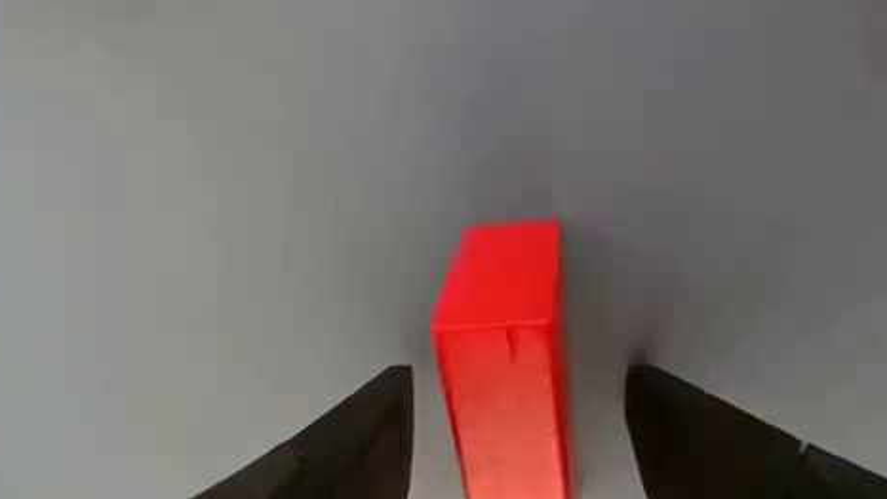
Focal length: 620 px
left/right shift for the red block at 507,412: 5 millimetres to the left.
